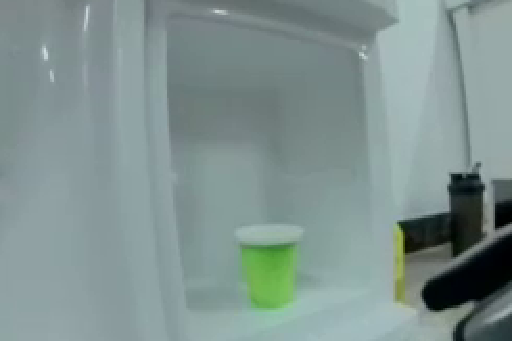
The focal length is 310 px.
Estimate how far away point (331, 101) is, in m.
0.393
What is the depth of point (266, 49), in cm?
34.2
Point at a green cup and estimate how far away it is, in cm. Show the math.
Position in the image: (266, 245)
Endpoints: (243, 266), (295, 266)
Size in pixels = 295 - 243 = 52 px
Physical size ≈ 5.7 cm
Distance from the camera = focal length · physical size / size in pixels = 310 · 5.7 / 52 = 34.0 cm
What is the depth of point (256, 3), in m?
0.290
